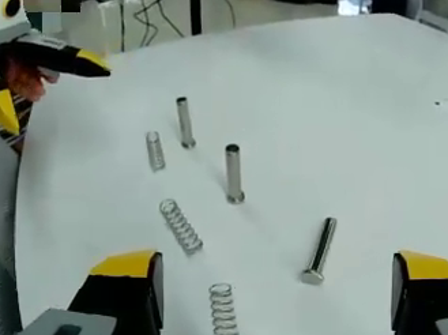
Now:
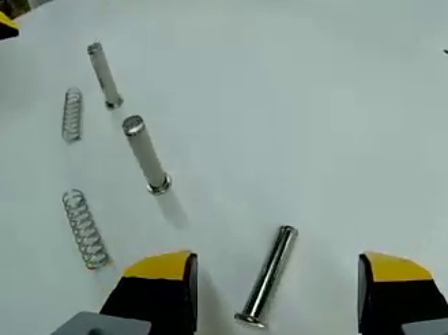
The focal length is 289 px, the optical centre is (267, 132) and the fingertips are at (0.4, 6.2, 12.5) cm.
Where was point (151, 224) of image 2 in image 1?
[233, 222]
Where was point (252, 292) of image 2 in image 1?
[311, 257]
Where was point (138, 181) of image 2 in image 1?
[218, 196]
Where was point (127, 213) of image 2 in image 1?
[212, 216]
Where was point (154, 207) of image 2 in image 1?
[234, 212]
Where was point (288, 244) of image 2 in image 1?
[332, 228]
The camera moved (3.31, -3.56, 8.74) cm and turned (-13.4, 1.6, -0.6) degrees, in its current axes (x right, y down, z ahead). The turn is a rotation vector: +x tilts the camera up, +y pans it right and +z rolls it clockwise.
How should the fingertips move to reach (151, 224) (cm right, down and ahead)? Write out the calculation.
Same point in image 1: (233, 222)
Lens distortion: too large to triangulate
Estimated depth ≈ 15.5 cm
Right of the camera ≈ -6.8 cm
Down from the camera ≈ 5.4 cm
Offset = (right, down, depth) - fingertips = (-6.8, 5.4, 15.5) - (0.4, 6.2, 12.5) = (-7.2, -0.8, 3.0) cm
Would closing now pinch that exact spot? no
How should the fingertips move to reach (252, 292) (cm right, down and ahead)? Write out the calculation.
Same point in image 1: (311, 257)
Lens distortion: significant, but it mostly cancels in the depth
Corrected for the turn = (311, 257) rotated by (13.4, -1.6, 0.6) degrees = (299, 183)
Shift in y = 183 - 292 = -109 px
Pixels from centre = 183 - 132 = 51 px
Depth = (focal length * move down - pixels from centre * move ahead) / shift = (289 * (-3.56) - 51 * 8.74) / (-109) = (-1028.84 - 445.74) / (-109) = -1474.58 / (-109) = 13.5 cm
Right of the camera ≈ -0.8 cm
Down from the camera ≈ 8.4 cm
Offset = (right, down, depth) - fingertips = (-0.8, 8.4, 13.5) - (0.4, 6.2, 12.5) = (-1.2, 2.2, 1.0) cm
Would closing now pinch that exact spot? no
